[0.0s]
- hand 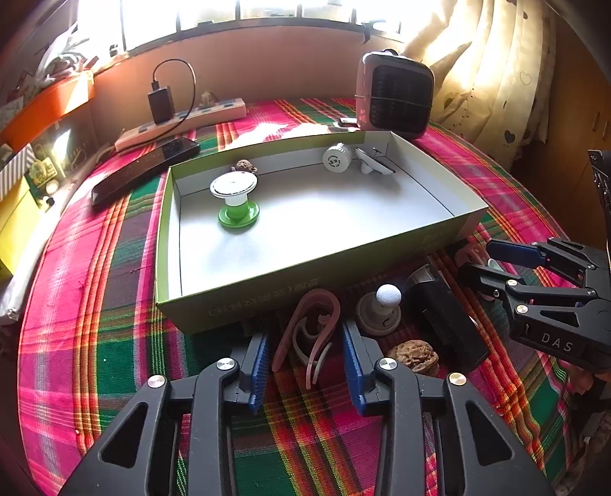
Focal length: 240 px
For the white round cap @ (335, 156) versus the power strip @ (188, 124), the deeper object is the power strip.
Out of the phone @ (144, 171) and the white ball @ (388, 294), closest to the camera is the white ball.
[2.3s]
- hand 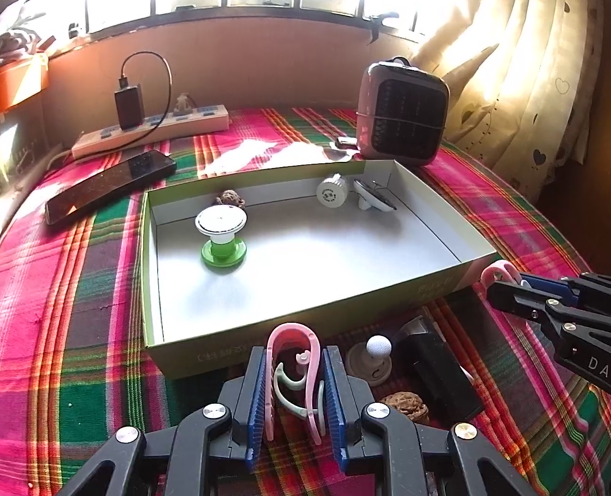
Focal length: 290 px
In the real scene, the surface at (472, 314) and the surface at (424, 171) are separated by 23 cm, point to point.
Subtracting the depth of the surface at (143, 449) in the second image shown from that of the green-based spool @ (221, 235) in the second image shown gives 12 cm.
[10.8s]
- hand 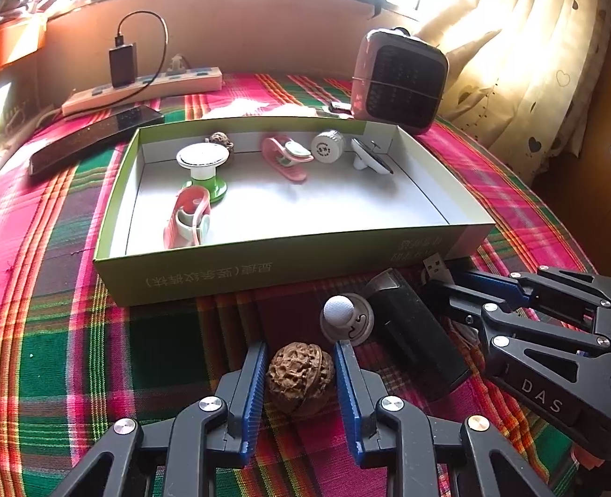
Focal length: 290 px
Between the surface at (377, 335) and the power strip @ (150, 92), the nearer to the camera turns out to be the surface at (377, 335).
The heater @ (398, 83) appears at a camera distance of 29 cm.
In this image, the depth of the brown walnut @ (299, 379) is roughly 10 cm.
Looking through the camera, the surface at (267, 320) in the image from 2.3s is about 13 cm away.
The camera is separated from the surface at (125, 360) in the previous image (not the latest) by 14 cm.
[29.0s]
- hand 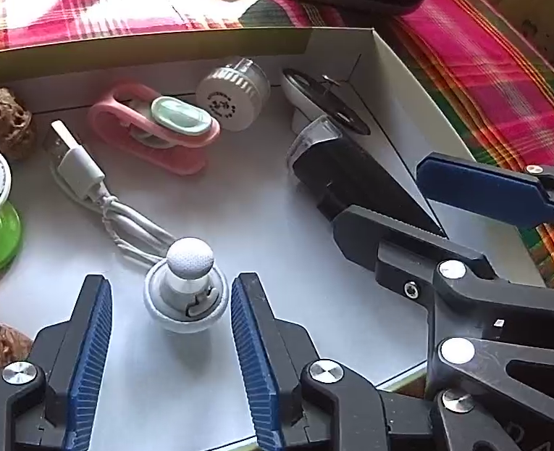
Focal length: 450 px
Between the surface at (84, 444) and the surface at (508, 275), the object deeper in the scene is the surface at (508, 275).
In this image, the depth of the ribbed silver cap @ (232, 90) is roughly 17 cm.
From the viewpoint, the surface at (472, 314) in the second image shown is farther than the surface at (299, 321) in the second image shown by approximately 5 cm.
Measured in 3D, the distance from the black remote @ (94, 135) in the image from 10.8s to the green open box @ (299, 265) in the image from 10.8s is 27 cm.
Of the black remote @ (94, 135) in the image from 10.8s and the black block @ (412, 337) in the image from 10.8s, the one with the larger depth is the black remote.
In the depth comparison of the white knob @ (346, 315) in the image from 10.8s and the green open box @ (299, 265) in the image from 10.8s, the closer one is the white knob.
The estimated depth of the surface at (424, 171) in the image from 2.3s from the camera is 36 cm.
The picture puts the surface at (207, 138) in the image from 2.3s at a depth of 38 cm.
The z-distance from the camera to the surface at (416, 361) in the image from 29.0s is 16 cm.
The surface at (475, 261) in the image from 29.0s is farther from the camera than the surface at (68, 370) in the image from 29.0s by 3 cm.
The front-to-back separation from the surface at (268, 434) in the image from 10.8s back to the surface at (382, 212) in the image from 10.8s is 11 cm.
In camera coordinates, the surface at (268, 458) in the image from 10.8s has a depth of 9 cm.
